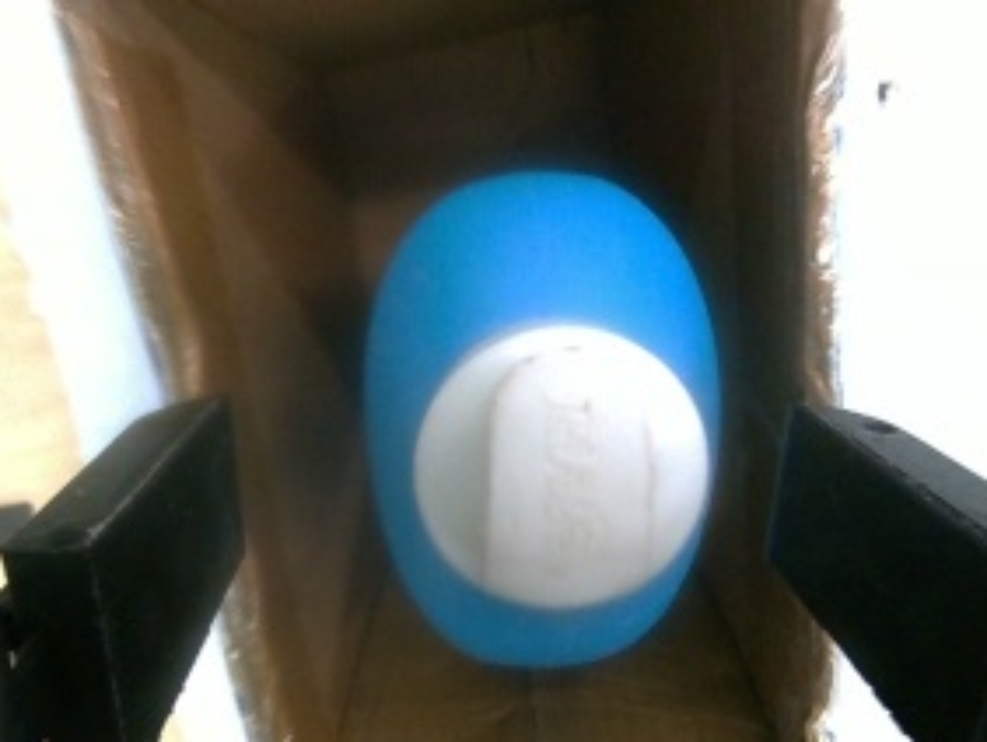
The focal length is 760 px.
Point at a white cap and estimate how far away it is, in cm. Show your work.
Pixel: (561, 446)
Edges: (414, 467), (708, 467)
Apparent span = 708 - 414 = 294 px
Real span ≈ 2.7 cm
Depth = focal length * real span / apparent span = 760 * 2.7 / 294 = 7.0 cm
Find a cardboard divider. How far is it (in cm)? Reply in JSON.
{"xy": [292, 117], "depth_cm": 19.7}
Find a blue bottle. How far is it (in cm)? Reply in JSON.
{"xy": [540, 376], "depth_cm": 6.5}
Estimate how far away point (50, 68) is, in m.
0.270
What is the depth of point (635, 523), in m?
0.068
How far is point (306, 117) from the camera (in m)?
0.211
